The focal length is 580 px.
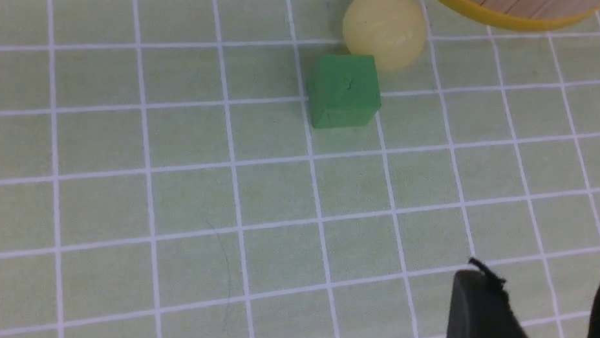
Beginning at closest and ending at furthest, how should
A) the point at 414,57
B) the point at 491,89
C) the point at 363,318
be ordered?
the point at 363,318
the point at 414,57
the point at 491,89

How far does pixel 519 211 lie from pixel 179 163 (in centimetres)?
22.0

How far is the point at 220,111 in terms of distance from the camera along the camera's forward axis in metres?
0.357

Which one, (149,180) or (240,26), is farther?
(240,26)

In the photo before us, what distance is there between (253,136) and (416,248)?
4.80 inches

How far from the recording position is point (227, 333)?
323 mm

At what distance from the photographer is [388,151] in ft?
1.223

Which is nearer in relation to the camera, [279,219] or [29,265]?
[29,265]

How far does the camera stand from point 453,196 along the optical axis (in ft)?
1.225

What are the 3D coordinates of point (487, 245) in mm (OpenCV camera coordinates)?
(119, 48, 369)

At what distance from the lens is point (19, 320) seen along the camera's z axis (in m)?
0.304

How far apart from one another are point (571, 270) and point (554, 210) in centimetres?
4.0

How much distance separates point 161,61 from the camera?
14.11 inches

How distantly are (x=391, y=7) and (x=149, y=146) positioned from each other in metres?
0.169

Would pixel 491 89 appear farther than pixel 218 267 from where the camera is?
Yes

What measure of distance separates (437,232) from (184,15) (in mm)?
209

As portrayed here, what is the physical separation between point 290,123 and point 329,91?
0.038 m

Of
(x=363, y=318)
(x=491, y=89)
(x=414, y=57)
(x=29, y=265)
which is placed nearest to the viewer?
(x=29, y=265)

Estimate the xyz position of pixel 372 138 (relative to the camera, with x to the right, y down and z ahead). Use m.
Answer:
(0.046, -0.019, 0.373)

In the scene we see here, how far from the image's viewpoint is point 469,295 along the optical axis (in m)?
0.101

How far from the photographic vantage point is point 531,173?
1.280 ft

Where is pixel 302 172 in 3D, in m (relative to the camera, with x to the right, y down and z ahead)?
(0.001, 0.002, 0.357)

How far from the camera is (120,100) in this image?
347mm
